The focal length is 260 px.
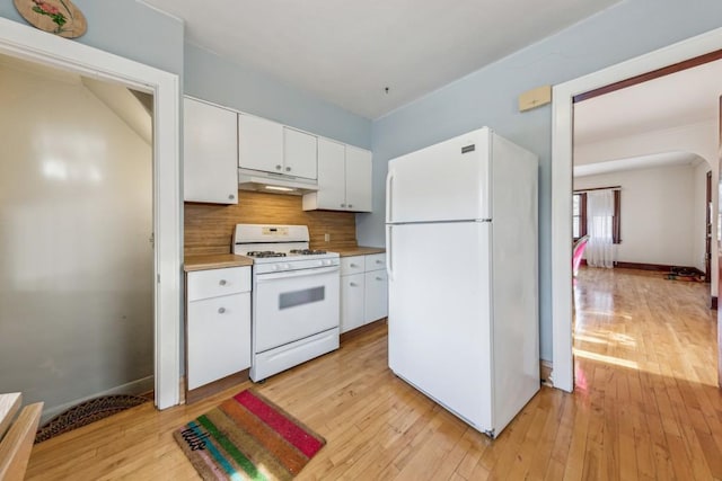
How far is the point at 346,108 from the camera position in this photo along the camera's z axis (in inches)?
124

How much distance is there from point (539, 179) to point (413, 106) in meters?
1.61

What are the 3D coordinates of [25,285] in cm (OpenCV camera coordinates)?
(-255, 34, 200)

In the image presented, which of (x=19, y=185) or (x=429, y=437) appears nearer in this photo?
(x=429, y=437)

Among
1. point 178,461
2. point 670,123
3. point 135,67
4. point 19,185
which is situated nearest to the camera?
point 178,461

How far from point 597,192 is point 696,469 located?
7894 millimetres

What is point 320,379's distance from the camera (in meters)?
2.05

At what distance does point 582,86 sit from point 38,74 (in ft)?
13.2

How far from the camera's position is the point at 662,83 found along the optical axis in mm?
2848

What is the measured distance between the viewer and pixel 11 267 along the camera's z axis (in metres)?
1.95

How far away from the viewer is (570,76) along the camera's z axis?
1859mm

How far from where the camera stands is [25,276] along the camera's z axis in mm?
2002

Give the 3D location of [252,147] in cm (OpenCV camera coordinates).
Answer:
(-94, -81, 228)

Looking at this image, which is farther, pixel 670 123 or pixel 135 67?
pixel 670 123

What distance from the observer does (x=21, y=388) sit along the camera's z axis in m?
2.02

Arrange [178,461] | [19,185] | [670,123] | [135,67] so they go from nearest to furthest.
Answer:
[178,461] < [135,67] < [19,185] < [670,123]

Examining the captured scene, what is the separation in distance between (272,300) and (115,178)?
187cm

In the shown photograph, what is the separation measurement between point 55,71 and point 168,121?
1.30 meters

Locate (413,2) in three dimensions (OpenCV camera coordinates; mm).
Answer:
(332, -1509, 1670)

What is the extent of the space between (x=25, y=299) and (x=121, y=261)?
0.60m

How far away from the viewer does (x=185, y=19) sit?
1.79m

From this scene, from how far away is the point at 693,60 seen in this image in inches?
57.7

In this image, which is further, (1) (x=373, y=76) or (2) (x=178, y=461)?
(1) (x=373, y=76)
